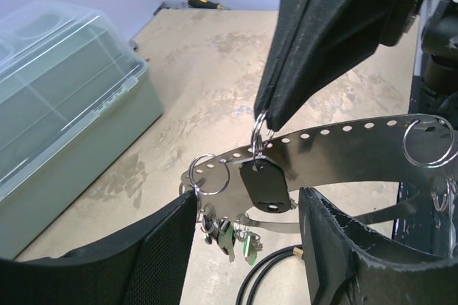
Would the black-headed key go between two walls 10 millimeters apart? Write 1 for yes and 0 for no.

0

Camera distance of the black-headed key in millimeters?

Roughly 154 millimeters.

